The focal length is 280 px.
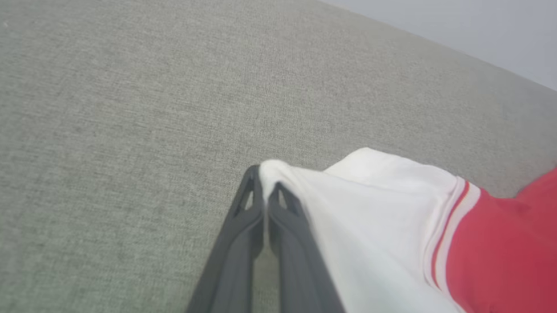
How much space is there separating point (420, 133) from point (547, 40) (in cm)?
66.5

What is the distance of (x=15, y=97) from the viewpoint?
14.4 cm

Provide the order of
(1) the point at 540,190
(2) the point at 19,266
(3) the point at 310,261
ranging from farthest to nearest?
1. (1) the point at 540,190
2. (2) the point at 19,266
3. (3) the point at 310,261

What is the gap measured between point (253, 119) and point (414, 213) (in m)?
0.117

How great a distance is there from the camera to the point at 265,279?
124 millimetres

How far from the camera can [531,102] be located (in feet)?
1.117

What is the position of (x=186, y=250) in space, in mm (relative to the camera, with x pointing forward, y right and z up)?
(128, -42, -43)

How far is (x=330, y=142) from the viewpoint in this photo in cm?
18.9

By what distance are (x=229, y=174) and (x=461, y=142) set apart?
197 mm

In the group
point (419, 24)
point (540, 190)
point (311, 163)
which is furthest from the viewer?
point (419, 24)

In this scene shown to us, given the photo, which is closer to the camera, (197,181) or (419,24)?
(197,181)

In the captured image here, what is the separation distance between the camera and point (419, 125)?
22.8 cm

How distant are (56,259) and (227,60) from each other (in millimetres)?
162

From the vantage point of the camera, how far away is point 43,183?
0.124 meters

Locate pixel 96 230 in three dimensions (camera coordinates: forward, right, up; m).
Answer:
(0.121, -0.080, -0.033)

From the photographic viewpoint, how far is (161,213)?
13.3 cm

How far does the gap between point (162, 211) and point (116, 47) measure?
0.421 ft

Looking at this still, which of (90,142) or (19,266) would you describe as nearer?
(19,266)

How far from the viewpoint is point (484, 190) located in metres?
0.202

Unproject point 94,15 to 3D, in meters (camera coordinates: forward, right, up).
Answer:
(0.204, -0.139, 0.107)

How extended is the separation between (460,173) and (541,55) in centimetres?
68.4

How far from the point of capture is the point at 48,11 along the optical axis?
194mm

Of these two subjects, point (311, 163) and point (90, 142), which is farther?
point (311, 163)
